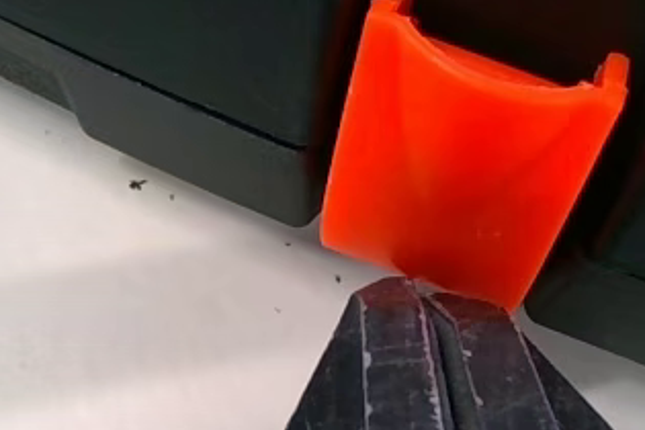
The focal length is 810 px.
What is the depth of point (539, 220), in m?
0.084
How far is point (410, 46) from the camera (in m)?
0.077
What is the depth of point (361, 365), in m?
0.074
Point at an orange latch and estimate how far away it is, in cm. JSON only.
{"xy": [465, 156], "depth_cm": 8.1}
